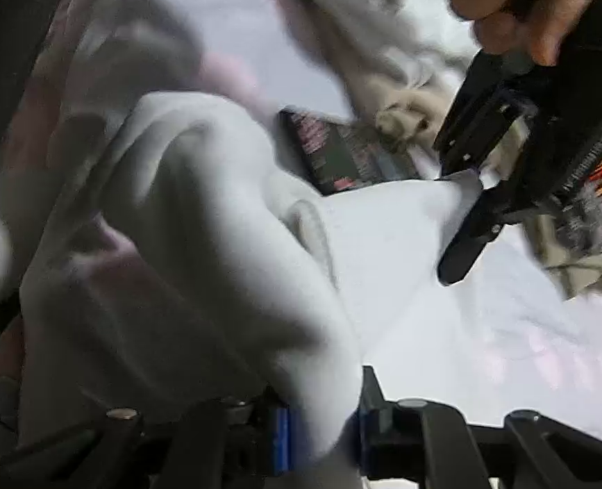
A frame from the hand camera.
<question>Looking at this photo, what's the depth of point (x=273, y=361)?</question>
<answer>Roughly 101 millimetres.</answer>
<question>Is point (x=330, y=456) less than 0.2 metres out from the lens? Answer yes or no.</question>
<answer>yes</answer>
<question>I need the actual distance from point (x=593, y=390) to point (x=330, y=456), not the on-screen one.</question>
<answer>Just about 617 millimetres.</answer>
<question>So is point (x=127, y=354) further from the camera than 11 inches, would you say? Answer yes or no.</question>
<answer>no</answer>
